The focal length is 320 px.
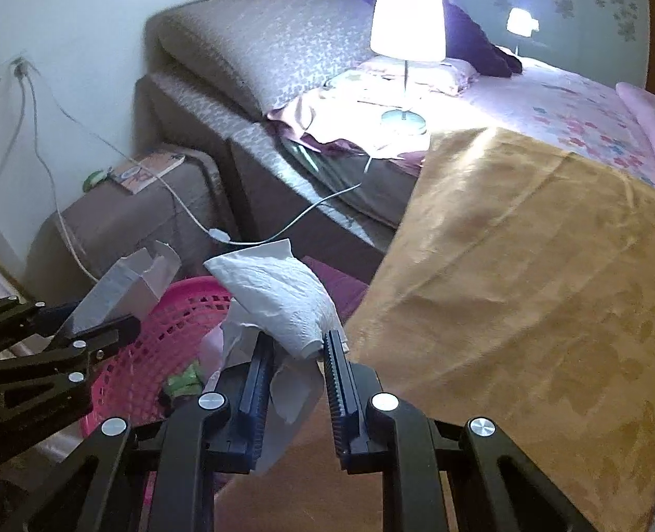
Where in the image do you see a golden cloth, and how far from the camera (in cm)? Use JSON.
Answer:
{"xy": [535, 287], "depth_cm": 16.8}

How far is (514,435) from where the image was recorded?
114 mm

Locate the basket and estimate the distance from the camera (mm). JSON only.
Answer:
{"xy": [156, 339], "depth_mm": 283}

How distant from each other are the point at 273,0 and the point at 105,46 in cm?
58.5

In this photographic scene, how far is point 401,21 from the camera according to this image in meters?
0.486

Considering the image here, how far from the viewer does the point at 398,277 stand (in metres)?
0.190

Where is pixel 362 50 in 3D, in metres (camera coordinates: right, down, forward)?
(0.146, -0.790, 0.982)

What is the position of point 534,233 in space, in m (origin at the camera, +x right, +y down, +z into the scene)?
(0.151, -0.023, 0.197)

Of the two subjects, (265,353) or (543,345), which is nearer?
(265,353)

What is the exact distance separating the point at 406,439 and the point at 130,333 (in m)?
0.161

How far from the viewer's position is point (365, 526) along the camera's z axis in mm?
98

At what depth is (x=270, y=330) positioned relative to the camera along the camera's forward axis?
105mm

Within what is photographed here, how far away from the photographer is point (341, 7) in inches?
38.71

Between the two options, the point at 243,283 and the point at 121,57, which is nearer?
the point at 243,283

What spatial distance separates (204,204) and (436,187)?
69.2cm

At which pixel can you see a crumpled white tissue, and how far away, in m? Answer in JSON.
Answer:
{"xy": [276, 292], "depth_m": 0.114}

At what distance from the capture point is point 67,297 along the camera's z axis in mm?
848

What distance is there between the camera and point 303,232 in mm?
801

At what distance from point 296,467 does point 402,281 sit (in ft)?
0.384

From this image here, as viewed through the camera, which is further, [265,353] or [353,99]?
[353,99]
